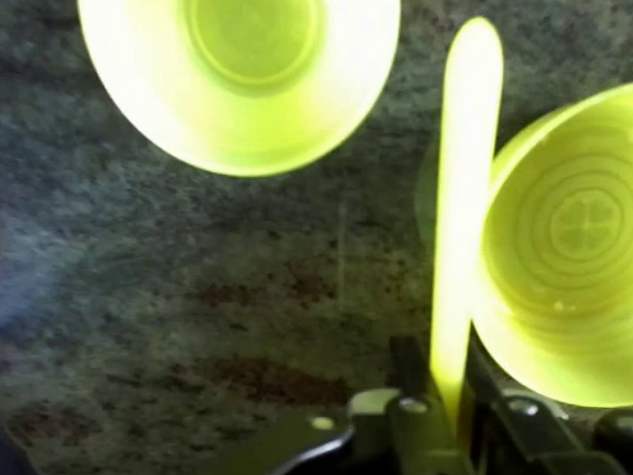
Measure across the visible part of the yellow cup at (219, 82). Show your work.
Actual span ≈ 7.1 cm
Edge pixels: (102, 82), (385, 82)
Apparent span = 385 − 102 = 283 px
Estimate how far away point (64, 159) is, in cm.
25.2
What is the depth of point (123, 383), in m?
0.293
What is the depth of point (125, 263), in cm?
27.0
